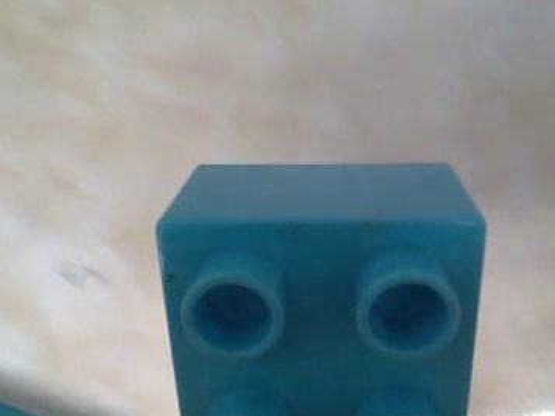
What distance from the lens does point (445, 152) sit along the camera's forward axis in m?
0.154

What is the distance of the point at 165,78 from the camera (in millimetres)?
173

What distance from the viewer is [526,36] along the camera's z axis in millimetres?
147

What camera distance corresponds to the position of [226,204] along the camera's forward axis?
67mm

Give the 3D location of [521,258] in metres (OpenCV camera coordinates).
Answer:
(0.062, 0.013, 0.151)

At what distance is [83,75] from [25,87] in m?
0.019

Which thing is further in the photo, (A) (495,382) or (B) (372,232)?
(A) (495,382)

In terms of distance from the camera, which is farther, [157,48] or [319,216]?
[157,48]

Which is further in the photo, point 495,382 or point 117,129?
point 117,129

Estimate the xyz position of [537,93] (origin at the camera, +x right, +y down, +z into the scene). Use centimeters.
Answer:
(6.4, -2.8, 14.7)

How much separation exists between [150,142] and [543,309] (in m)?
0.115

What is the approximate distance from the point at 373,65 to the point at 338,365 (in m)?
0.107

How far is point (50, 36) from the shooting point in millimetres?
181

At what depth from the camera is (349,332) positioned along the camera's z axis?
6.5 cm

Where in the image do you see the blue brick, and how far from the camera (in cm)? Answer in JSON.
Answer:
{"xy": [321, 387], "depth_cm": 6.7}

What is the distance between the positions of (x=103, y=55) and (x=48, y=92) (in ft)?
0.066

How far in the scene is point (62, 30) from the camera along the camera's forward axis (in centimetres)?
18.0

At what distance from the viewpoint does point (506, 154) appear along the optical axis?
5.92 inches
